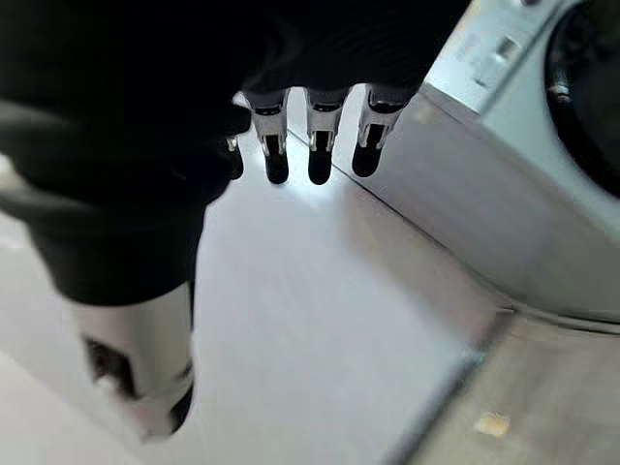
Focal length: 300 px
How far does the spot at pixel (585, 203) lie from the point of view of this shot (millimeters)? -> 419 millimeters
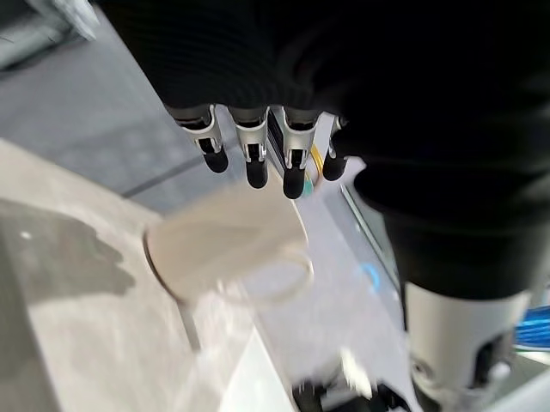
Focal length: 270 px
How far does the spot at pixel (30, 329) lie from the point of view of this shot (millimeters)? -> 80 millimeters
